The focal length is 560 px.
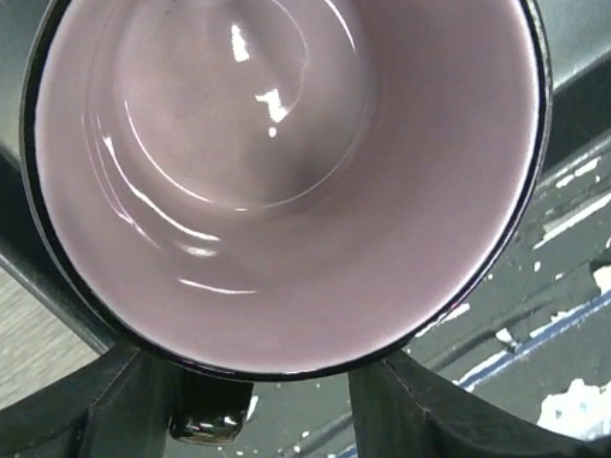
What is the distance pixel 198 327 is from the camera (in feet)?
0.351

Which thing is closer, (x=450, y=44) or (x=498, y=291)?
(x=450, y=44)

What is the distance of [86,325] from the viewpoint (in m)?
0.161

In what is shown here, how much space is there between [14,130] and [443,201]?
0.124m

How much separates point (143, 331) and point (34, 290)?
2.77 inches

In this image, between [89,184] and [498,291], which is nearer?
[89,184]

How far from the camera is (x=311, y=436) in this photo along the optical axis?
0.232 m

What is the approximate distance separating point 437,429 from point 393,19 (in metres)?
0.084

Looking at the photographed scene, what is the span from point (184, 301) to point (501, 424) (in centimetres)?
6.2

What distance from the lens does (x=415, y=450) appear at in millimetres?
85

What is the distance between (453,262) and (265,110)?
0.061 metres

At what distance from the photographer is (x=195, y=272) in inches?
4.65

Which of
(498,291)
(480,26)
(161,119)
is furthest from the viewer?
(498,291)

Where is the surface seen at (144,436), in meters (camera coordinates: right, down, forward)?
(-0.034, 0.044, 0.112)

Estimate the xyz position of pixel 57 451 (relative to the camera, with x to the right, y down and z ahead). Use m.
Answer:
(-0.031, 0.028, 0.065)

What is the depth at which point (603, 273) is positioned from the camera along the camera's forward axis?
0.231 metres

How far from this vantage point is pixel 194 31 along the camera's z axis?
13.0 centimetres

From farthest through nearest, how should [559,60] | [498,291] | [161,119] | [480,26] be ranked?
1. [498,291]
2. [559,60]
3. [161,119]
4. [480,26]

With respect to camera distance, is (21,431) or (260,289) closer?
(21,431)

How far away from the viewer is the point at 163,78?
13.0 centimetres

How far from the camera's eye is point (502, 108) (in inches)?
4.15

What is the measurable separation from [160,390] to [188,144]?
0.060 metres

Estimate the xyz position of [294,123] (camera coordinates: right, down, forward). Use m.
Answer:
(-0.003, -0.026, 0.142)
